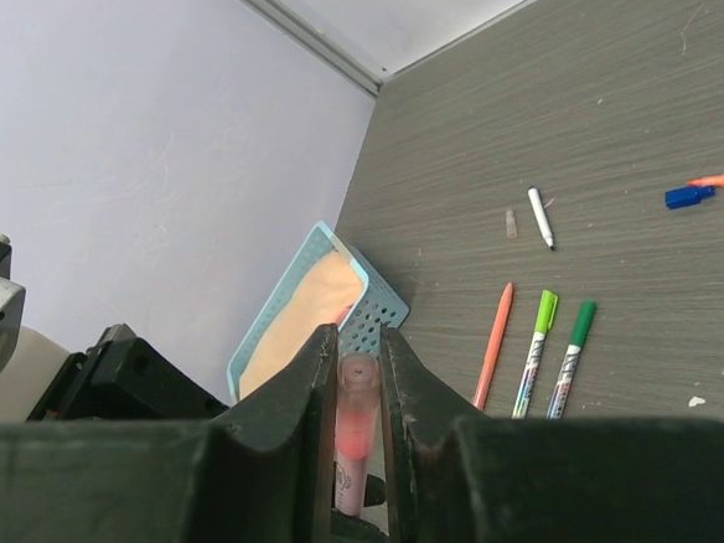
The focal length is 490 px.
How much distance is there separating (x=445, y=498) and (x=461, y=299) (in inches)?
20.39

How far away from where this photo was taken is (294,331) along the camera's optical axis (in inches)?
26.31

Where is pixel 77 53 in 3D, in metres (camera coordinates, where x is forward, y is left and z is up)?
(0.686, 0.402, 0.308)

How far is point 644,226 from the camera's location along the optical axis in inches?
16.38

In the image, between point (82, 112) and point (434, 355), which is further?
point (82, 112)

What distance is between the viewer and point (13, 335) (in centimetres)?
14.9

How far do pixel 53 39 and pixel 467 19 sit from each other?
610mm

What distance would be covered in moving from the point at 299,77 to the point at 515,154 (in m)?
0.487

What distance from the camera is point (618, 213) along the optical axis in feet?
1.441

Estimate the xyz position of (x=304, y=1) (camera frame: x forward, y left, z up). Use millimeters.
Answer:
(841, 100, 466)

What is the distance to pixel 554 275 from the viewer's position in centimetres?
46.7

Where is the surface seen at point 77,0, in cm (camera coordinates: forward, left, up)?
(68.7, 40.3, 38.4)

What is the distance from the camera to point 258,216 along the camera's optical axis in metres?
0.841

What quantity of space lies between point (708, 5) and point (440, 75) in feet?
1.257

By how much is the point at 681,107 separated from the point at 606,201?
0.100m

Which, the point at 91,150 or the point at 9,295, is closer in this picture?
the point at 9,295

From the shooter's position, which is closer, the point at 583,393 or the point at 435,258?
the point at 583,393

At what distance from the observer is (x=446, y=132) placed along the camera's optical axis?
69.8 centimetres

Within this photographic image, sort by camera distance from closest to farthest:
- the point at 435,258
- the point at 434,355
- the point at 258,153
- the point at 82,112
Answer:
the point at 434,355
the point at 435,258
the point at 82,112
the point at 258,153

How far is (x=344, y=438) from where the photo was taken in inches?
5.71

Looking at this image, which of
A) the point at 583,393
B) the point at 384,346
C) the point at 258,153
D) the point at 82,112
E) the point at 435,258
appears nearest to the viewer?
the point at 384,346

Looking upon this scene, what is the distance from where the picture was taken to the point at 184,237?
766mm

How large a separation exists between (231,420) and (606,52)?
586 mm
